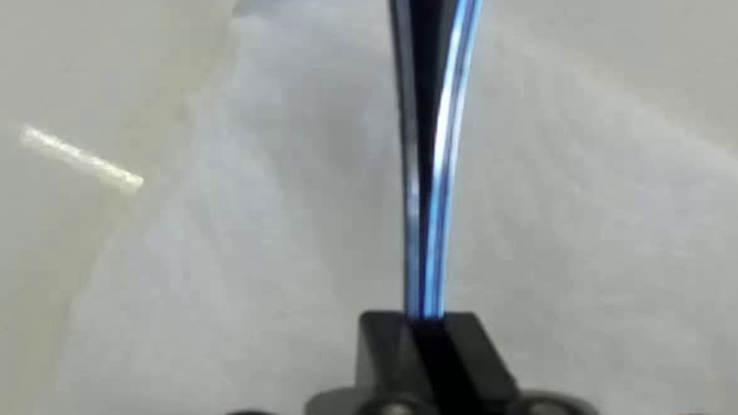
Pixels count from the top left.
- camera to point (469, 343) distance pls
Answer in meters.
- Around 0.156 meters
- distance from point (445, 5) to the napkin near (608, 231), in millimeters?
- Around 74 millimeters
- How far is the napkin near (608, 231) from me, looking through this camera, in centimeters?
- Around 20.3 centimeters
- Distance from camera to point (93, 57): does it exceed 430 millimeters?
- No
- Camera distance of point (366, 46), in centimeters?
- Around 21.5 centimeters
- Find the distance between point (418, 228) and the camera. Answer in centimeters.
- Around 16.3 centimeters
